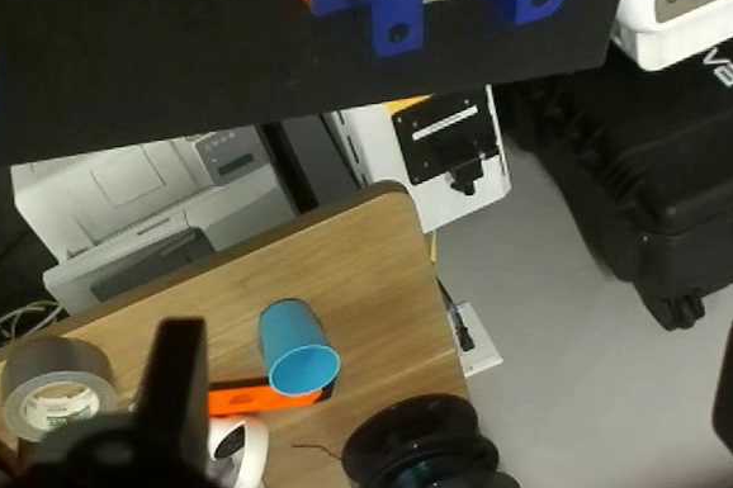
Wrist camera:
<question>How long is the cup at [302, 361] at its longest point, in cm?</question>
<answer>10.8 centimeters or so.</answer>
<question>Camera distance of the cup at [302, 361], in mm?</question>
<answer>That's 1031 millimeters.</answer>
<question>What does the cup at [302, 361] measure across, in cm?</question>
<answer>My estimate is 7.0 centimeters.</answer>
